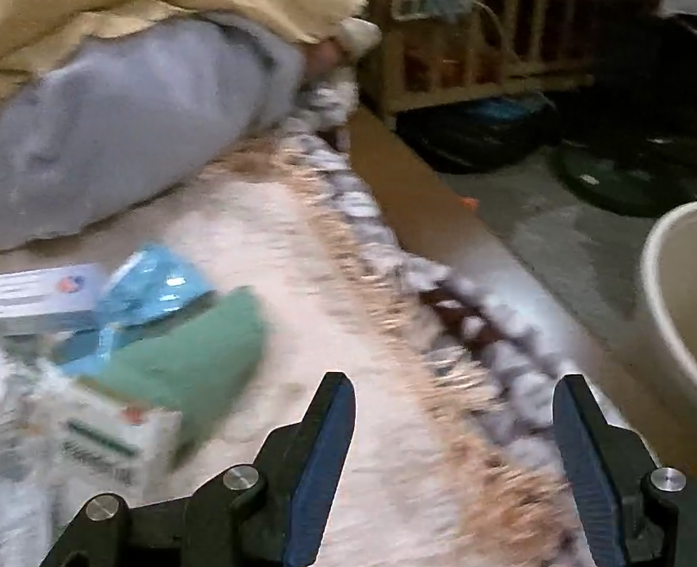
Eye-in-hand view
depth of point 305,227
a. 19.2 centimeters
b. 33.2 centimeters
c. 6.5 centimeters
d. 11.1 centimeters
b
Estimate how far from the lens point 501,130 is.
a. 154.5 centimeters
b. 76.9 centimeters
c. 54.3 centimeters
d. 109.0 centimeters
d
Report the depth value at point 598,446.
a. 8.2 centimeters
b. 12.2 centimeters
a
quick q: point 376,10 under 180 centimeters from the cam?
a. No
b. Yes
b
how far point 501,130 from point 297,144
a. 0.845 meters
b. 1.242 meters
a
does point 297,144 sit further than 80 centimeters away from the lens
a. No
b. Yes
a
